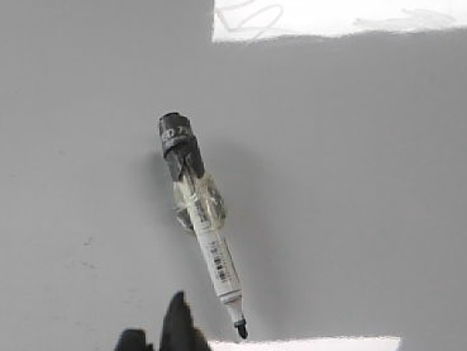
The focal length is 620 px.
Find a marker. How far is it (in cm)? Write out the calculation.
Location: (201, 214)
Edge pixels: (161, 117), (242, 310)
Span in the image = √((242 - 161)² + (310 - 117)²) = 209 px
Actual span ≈ 12.3 cm
Depth = focal length · actual span / span in the image = 620 · 12.3 / 209 = 36.5 cm
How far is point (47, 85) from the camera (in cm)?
40.4
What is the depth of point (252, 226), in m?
0.382
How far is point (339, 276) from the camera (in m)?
0.374
